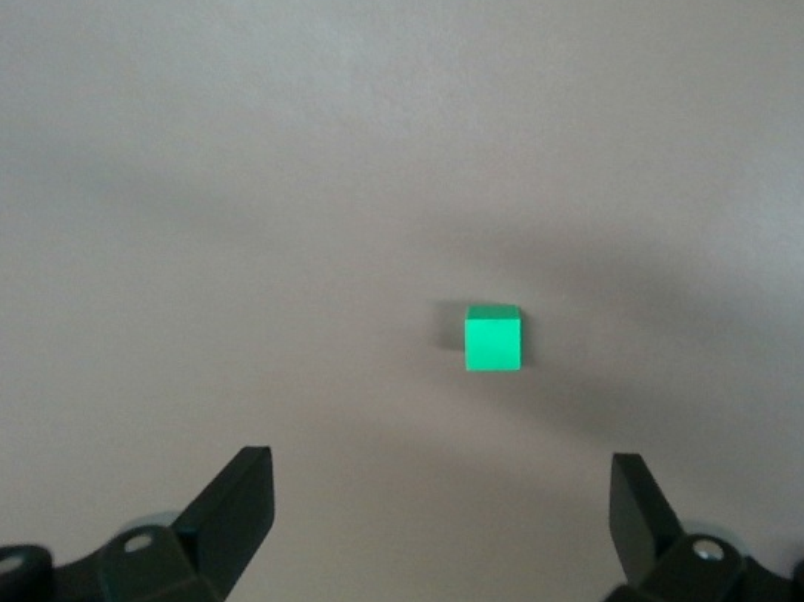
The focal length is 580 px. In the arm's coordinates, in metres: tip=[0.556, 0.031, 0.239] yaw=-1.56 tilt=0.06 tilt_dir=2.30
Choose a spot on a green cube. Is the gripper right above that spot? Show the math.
Green cube: at (492, 327)
Spot straight below the gripper: (475, 329)
Offset right in the image ≈ 0.010 m
Offset up in the image ≈ 0.002 m
Image right, in the arm's axes = (cos(yaw), sin(yaw)) = (cos(-1.56), sin(-1.56)) = (0.011, -1.000)
Image up, in the arm's axes = (-sin(yaw), cos(yaw)) = (1.000, 0.011)
Move = offset right × image right + offset up × image up = 0.010 × (0.011, -1.000) + 0.002 × (1.000, 0.011) = (0.002, -0.010) m
Target = tip + move = (0.556, 0.031) + (0.002, -0.010) = (0.558, 0.021) m
Distance to move = √(0.002² + (-0.010)²) = 0.010 m
Lined up (within 0.02 m)? 0.010 < 0.02, so yes
